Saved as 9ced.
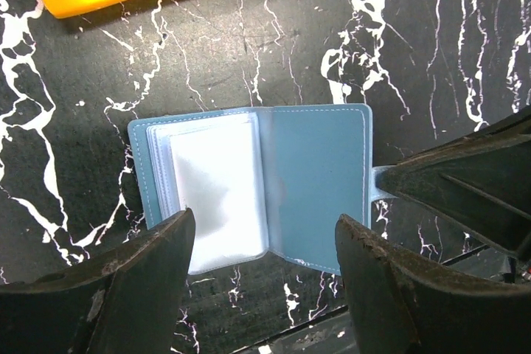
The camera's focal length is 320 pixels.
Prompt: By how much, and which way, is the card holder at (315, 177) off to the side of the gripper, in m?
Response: Right: 0.030 meters.

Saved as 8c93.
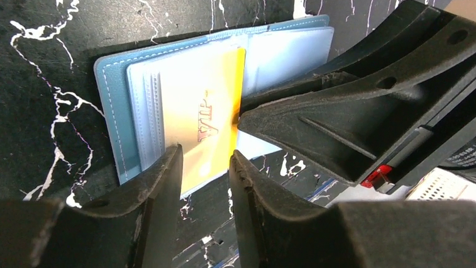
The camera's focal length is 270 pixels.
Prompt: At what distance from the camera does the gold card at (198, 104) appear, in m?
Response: Approx. 0.148 meters.

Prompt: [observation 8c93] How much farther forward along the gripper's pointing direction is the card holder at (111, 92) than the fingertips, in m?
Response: Approx. 0.008 meters.

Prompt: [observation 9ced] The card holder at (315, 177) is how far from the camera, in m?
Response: Approx. 0.184 meters.

